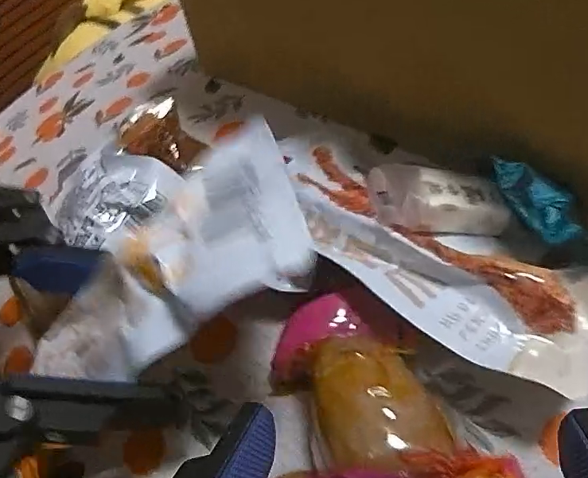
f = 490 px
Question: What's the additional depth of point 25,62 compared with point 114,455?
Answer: It's 60 cm deeper.

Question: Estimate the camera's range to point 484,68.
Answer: 16 cm, roughly.

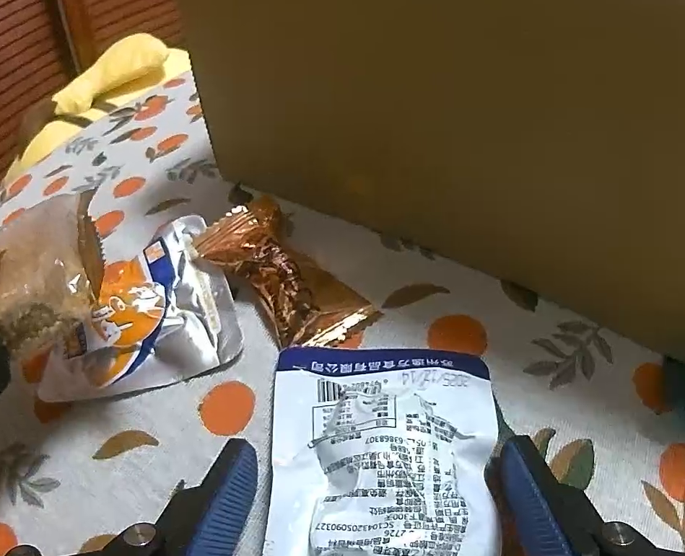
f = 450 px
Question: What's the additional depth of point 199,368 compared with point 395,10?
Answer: It's 3 cm deeper.

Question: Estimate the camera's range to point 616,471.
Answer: 11 cm, roughly.

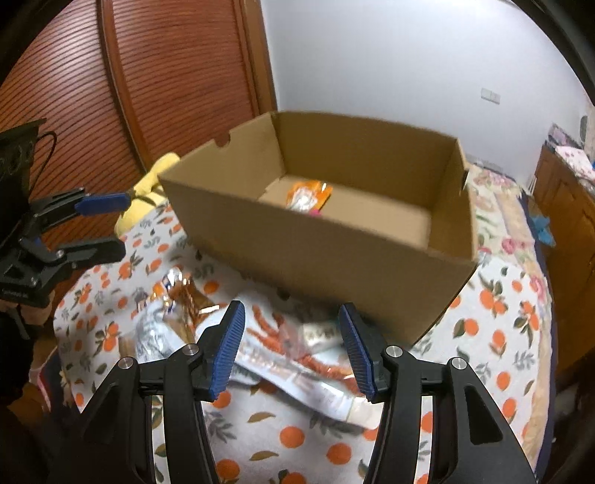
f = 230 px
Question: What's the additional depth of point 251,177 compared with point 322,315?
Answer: It's 14 cm deeper.

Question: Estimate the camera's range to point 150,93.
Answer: 59 cm, roughly.

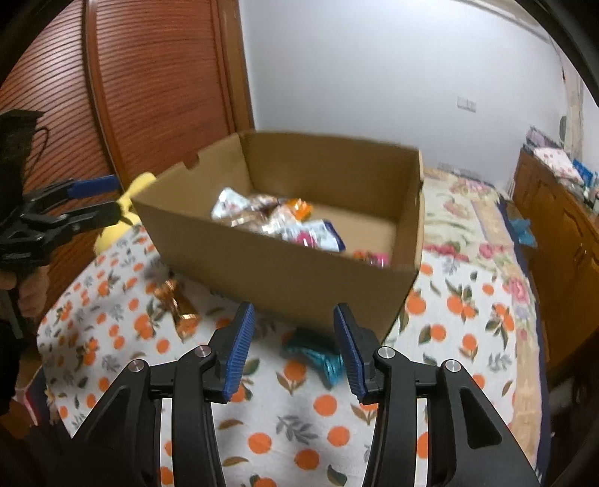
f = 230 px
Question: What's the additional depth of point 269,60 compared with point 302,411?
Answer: It's 142 cm deeper.

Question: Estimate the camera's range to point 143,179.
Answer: 62 cm, roughly.

